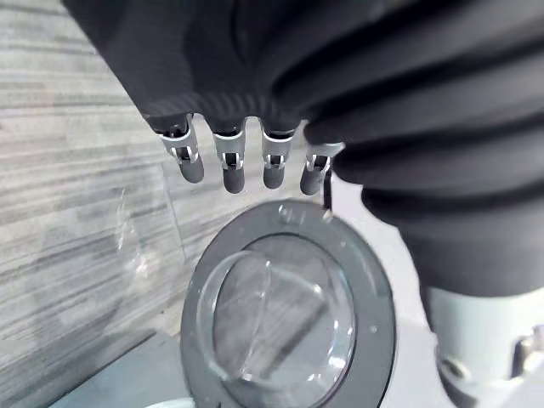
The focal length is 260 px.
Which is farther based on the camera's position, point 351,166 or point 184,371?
point 184,371

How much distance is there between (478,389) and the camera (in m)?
0.07

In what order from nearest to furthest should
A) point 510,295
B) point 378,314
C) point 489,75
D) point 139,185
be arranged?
1. point 489,75
2. point 510,295
3. point 378,314
4. point 139,185

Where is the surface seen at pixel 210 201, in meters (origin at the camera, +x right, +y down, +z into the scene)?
(-0.236, -0.037, 0.883)

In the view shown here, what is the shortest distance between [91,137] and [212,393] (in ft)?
2.02

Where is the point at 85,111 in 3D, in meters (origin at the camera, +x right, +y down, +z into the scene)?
(-0.441, -0.230, 0.585)

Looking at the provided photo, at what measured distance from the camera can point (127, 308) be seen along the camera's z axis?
0.72 metres

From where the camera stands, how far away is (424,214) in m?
0.07

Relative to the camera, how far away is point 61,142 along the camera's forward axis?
0.56m

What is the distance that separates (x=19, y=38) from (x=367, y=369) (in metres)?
0.85

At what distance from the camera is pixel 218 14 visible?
61 mm

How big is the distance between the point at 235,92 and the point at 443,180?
2.49 inches

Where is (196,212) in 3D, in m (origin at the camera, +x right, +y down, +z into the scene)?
(-0.272, -0.002, 0.848)

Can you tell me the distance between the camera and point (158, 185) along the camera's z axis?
0.73m

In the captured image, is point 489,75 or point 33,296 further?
point 33,296

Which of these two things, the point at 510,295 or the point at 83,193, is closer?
the point at 510,295

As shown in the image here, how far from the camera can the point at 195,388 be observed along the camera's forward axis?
50.2 cm

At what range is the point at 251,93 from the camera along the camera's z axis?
3.14 inches

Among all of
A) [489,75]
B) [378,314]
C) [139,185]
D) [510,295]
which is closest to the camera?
[489,75]

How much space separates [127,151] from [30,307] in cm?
40.5

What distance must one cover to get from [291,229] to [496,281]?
406 millimetres

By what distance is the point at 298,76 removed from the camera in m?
0.06

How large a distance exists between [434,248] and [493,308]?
2.3cm
